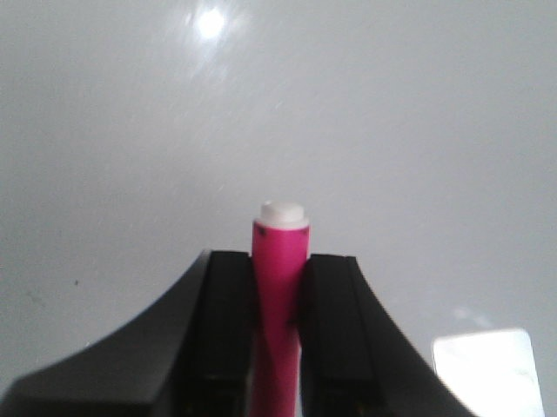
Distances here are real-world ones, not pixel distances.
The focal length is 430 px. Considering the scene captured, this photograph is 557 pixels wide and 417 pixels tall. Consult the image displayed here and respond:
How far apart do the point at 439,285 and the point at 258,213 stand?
0.099 metres

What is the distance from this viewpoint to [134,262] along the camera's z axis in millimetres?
219

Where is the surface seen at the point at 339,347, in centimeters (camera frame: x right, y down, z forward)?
(1.1, 2.9, 7.9)

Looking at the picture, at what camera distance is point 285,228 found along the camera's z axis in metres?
0.106

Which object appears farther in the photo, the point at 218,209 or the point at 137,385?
the point at 218,209

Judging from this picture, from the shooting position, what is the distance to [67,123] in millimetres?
227

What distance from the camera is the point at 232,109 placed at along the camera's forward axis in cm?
22.7

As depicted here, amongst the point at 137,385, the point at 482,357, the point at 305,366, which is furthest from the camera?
the point at 482,357

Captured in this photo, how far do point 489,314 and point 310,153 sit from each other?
12.1 centimetres

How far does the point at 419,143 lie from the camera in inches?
8.85

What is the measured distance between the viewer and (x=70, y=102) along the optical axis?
228mm

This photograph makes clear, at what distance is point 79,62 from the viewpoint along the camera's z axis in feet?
0.753

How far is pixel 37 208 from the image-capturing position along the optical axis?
222 millimetres

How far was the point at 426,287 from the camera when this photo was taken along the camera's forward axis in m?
0.217

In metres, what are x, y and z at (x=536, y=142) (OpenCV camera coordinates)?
(0.134, -0.024, 0.224)

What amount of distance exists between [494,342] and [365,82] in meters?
0.147

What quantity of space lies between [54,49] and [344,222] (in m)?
0.180

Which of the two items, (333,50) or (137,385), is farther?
(333,50)

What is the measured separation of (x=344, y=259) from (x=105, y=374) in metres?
0.065

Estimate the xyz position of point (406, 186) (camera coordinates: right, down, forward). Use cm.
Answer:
(6.6, -0.1, 22.3)

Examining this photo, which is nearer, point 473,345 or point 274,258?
point 274,258

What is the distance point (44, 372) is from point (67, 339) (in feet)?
0.564

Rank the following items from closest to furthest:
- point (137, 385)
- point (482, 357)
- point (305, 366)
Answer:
point (137, 385), point (305, 366), point (482, 357)
